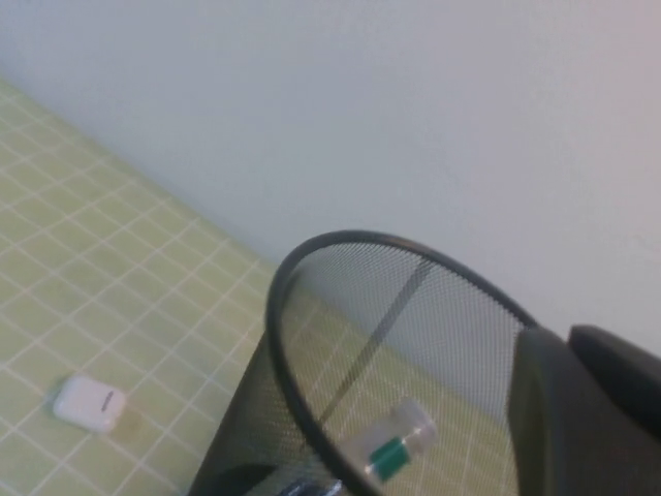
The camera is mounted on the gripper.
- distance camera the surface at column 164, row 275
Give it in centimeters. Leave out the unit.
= 69.1
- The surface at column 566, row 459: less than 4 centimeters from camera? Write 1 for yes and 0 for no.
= 0
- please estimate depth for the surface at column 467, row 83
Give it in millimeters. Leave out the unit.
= 588
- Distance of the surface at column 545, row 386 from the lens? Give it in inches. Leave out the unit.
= 3.6
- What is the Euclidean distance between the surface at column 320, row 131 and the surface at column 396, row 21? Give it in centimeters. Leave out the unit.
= 13.7
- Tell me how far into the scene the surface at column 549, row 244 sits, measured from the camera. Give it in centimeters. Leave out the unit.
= 62.6
